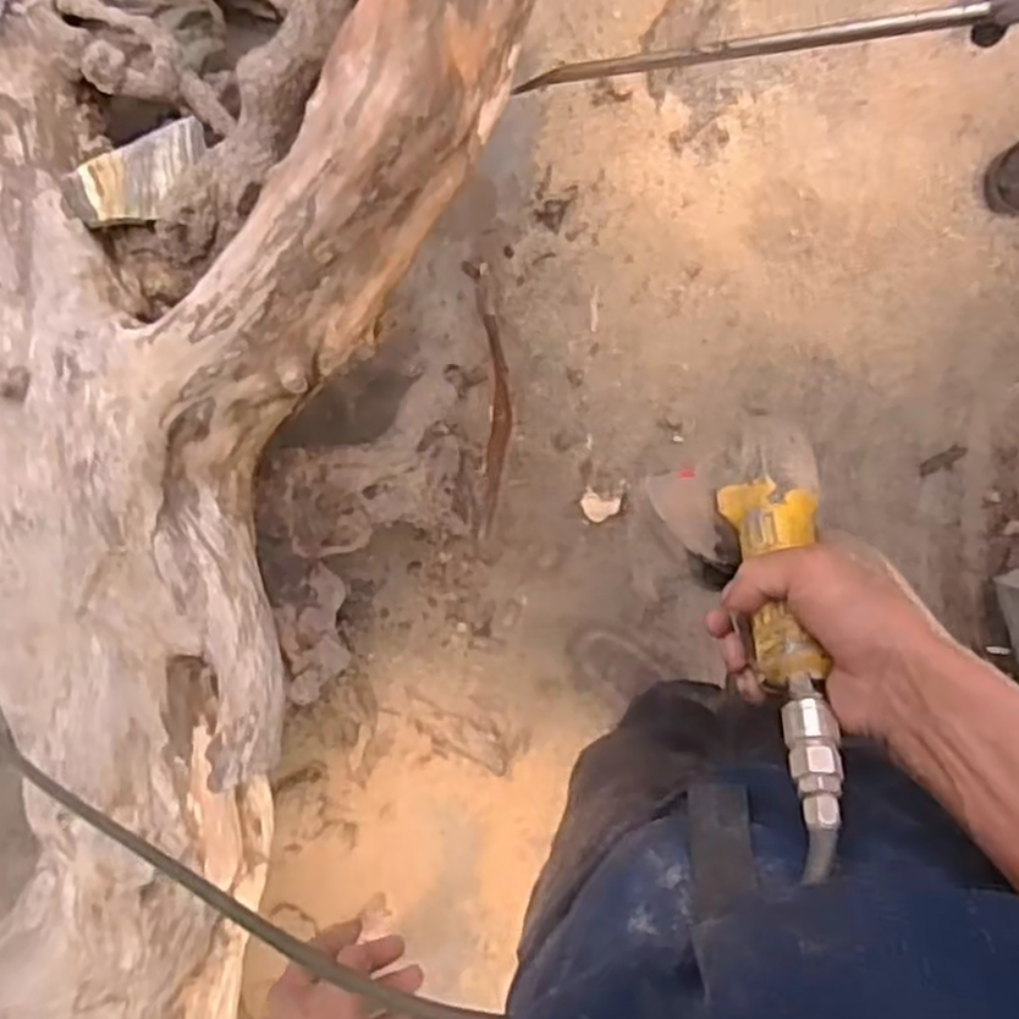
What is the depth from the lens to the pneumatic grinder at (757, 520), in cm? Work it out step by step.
Edge pixels: (664, 474), (839, 828)
True size across the line of sight ≈ 21.9 cm
Apparent size = √((839 − 664)² + (828 − 474)²) = 395 px
Focal length ≈ 910 px
Distance from the camera = focal length × true size ÷ apparent size = 910 × 21.9 ÷ 395 = 50.5 cm
